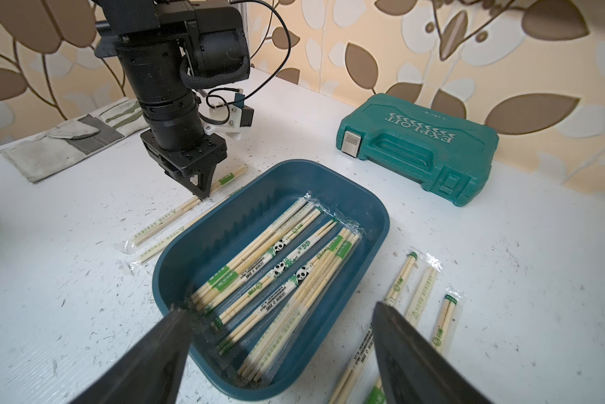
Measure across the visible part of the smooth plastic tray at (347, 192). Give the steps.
True size ≈ 25.7 cm
Opposite edges: (198, 366), (325, 166)
Apparent size = √((325 − 198)² + (366 − 166)²) = 237 px
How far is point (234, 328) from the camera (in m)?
0.24
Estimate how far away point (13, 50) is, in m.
0.44
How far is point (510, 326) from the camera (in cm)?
25.6
